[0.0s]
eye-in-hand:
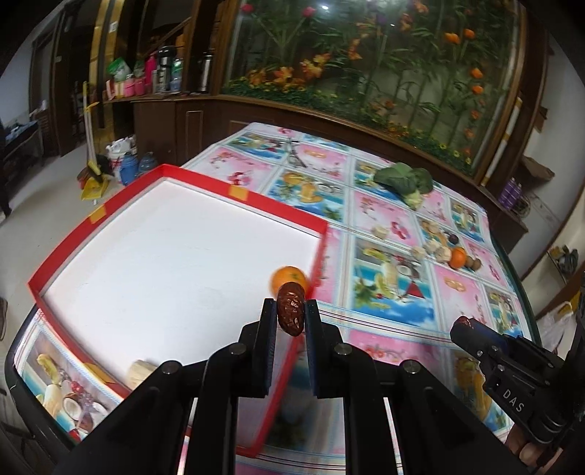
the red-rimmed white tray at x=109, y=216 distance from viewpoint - 205 mm
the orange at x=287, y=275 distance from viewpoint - 193 mm
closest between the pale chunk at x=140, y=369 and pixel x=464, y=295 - The pale chunk at x=140, y=369
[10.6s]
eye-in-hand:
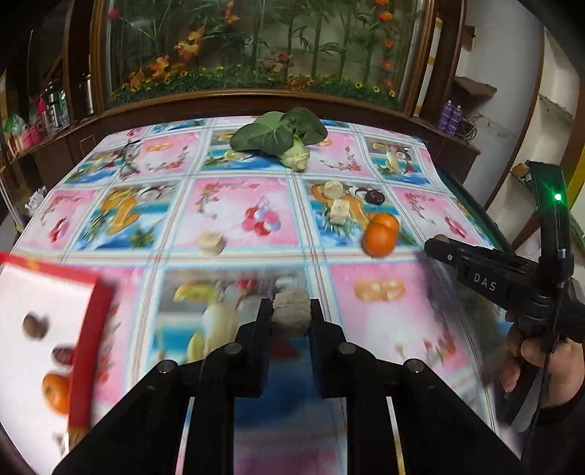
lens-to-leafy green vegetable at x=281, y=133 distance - 274 mm
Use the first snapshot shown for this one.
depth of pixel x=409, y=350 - 193 mm
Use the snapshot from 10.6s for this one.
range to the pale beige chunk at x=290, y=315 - 100 mm
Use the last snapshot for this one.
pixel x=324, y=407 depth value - 115 mm
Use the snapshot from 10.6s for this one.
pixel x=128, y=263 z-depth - 167 mm
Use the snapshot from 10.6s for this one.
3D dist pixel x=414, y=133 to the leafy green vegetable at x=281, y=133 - 1149 mm
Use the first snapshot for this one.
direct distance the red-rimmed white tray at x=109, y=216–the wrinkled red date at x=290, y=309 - 247 mm
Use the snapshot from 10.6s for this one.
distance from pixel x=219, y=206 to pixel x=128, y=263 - 113 mm
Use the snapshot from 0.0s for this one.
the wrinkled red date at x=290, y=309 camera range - 109 mm
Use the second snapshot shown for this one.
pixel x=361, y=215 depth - 250 mm
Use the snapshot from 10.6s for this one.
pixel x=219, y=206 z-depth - 231 mm
